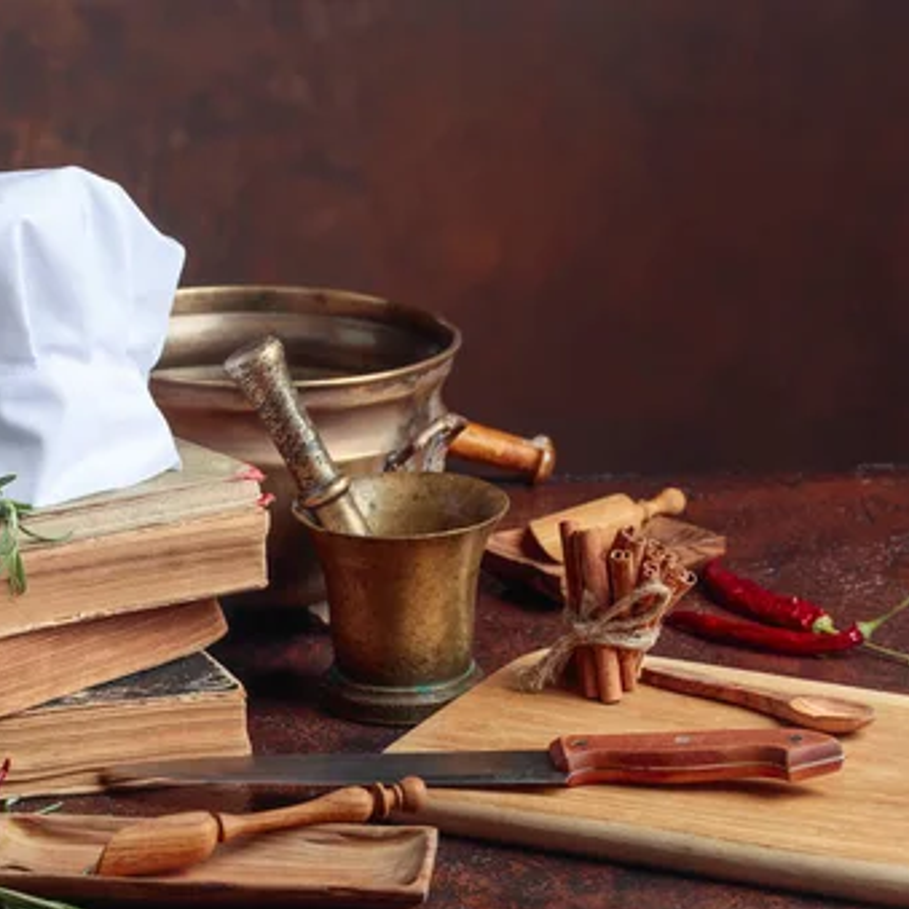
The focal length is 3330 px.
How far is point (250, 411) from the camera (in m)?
1.64
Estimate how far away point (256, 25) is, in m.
2.12
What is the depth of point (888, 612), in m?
1.74
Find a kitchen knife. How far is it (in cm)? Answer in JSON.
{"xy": [529, 765], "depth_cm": 149.2}
